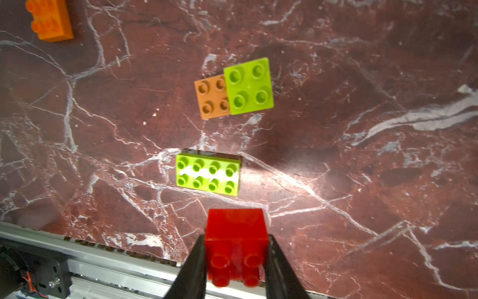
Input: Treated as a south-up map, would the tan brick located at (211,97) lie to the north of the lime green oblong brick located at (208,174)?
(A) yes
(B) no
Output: (B) no
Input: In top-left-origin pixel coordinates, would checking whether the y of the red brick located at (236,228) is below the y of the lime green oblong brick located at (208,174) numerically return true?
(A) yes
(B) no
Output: (B) no
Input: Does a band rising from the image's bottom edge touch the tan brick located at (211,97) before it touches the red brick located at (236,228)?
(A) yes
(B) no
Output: (B) no
